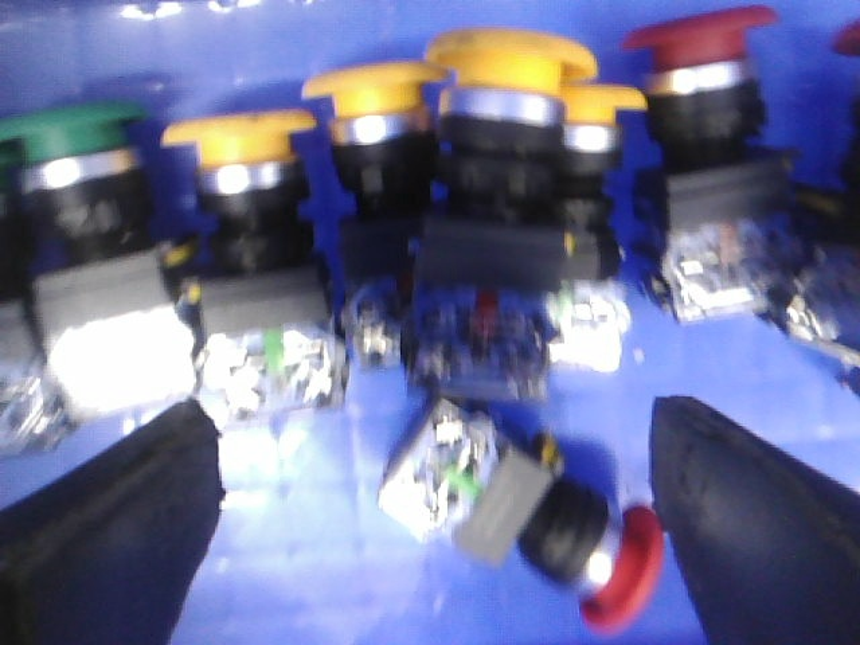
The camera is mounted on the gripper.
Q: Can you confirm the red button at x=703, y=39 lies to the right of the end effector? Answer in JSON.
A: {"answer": true}
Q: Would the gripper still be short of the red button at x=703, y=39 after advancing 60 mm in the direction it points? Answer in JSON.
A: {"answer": true}
